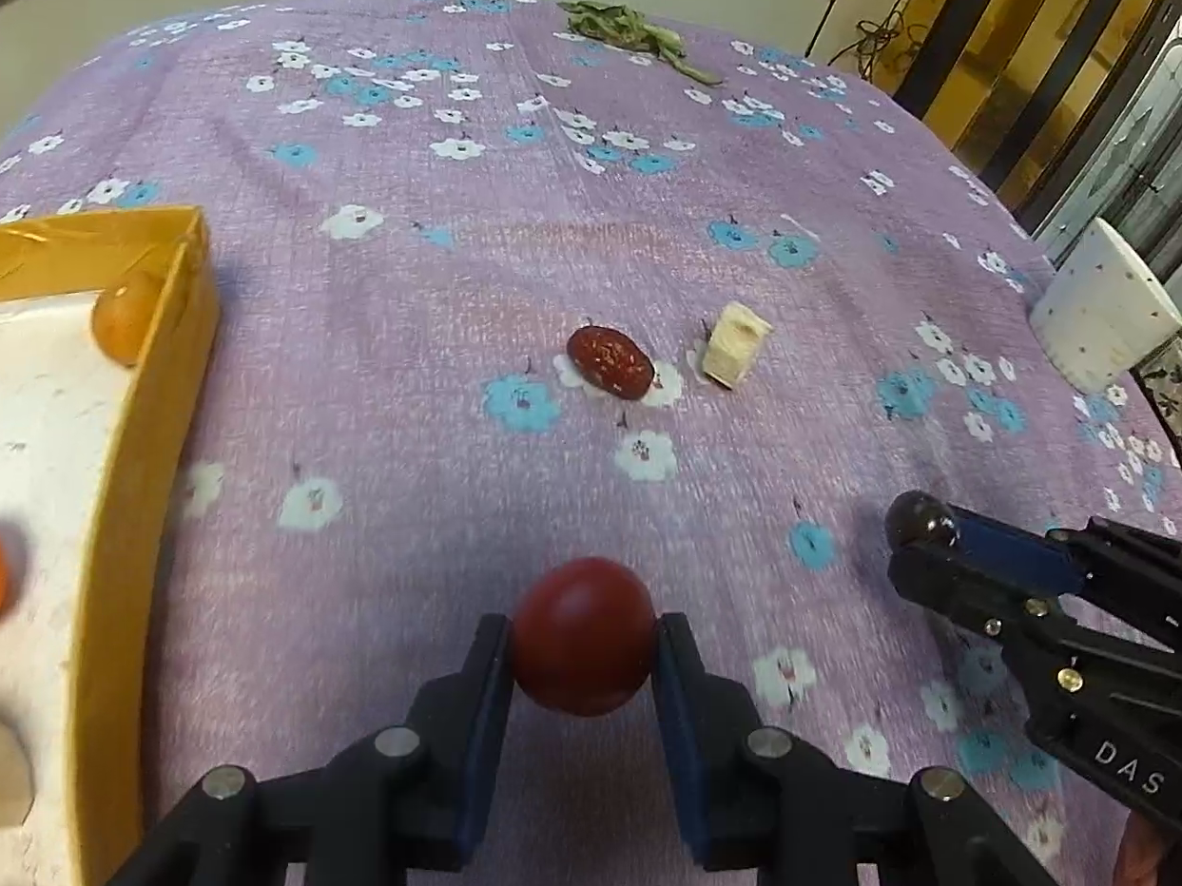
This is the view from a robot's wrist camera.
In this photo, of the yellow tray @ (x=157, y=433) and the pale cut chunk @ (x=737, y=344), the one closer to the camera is the yellow tray.
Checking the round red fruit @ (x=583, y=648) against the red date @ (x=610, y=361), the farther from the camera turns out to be the red date.
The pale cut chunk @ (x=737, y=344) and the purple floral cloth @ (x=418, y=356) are 106 mm apart.
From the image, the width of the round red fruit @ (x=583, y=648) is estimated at 27 mm.
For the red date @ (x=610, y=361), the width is 20 mm.
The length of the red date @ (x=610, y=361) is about 31 mm.
